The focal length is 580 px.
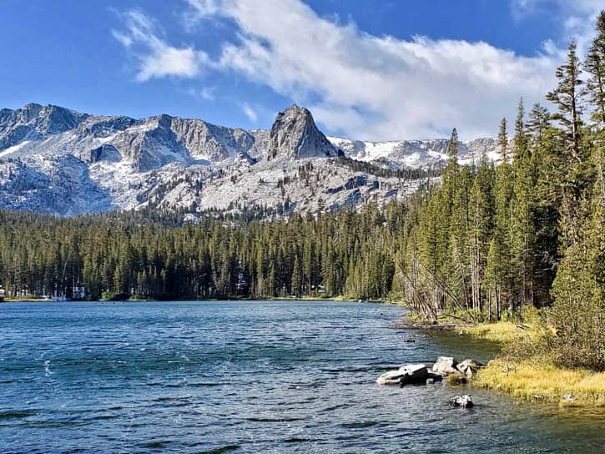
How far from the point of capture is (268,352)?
5345 centimetres

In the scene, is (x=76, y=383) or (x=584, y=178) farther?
(x=584, y=178)

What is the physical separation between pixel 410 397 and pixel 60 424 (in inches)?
720

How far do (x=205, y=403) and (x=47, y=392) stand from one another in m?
10.9

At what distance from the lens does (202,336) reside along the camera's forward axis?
69242mm

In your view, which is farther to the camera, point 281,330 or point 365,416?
point 281,330

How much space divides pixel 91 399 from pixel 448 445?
20932 mm

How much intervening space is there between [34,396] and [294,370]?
17447mm

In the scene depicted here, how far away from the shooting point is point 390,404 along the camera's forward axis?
3132 centimetres

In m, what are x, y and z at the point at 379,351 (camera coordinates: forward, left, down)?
(52.59, -6.93, 11.26)

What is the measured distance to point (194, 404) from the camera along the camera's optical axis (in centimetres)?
3231

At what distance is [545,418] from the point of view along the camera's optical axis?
2735 cm

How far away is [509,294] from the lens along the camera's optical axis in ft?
233

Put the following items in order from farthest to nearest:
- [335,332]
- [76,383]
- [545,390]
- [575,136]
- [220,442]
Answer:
1. [335,332]
2. [575,136]
3. [76,383]
4. [545,390]
5. [220,442]

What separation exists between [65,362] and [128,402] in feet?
59.7

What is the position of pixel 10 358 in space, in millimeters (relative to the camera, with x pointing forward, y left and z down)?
(51188, 25329, 11405)

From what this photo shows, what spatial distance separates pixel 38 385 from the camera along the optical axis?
3856 cm

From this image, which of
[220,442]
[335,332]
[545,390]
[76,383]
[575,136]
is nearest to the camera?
[220,442]

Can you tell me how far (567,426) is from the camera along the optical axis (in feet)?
84.3

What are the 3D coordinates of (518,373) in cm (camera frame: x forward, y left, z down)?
(3491, -1301, 881)

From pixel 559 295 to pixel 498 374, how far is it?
8.23 m

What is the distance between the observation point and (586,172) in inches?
2123
